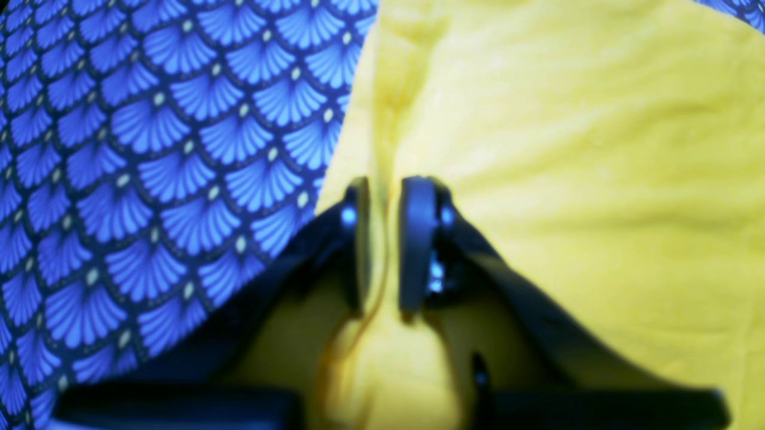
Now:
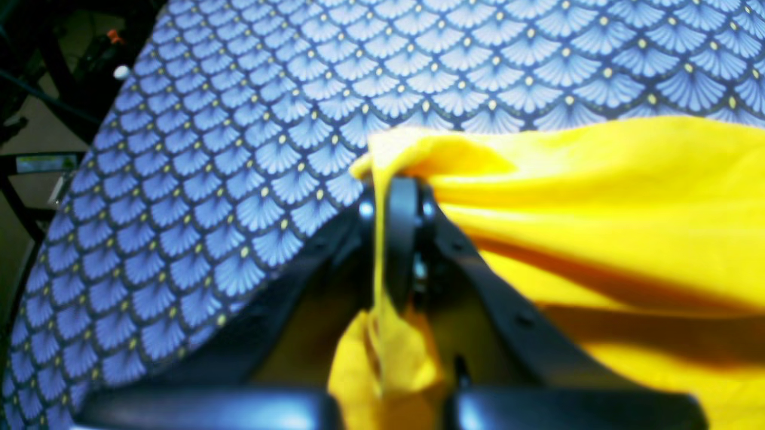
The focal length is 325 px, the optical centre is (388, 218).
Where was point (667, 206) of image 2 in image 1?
out of view
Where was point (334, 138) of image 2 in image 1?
[186, 289]
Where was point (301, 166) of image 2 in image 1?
[126, 337]
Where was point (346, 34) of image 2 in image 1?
[225, 68]
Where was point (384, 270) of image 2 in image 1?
moved
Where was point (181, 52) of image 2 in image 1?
out of view
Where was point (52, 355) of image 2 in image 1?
out of view
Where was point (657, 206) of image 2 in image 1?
out of view
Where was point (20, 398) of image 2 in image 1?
out of view
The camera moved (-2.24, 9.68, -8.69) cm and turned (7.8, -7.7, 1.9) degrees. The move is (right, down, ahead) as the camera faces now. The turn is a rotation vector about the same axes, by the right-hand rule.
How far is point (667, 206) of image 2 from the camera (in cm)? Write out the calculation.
Match in image 1: out of view, so can't triangulate
Estimated depth ~ 13.4 cm
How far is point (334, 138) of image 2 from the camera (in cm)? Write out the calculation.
Match in image 1: (186, 289)
Lens distortion: small
Without the rotation = (186, 289) rotated by (-7.8, 7.7, -1.9) degrees = (239, 336)
Shift in y = 336 - 138 = 198 px
Pixels from centre = 336 - 218 = 118 px
Depth = (focal length * move down - pixels from centre * move ahead) / shift = (325 * 9.68 - 118 * (-8.69)) / 198 = (3146 - (-1025.42)) / 198 = 4171.42 / 198 = 21.1 cm
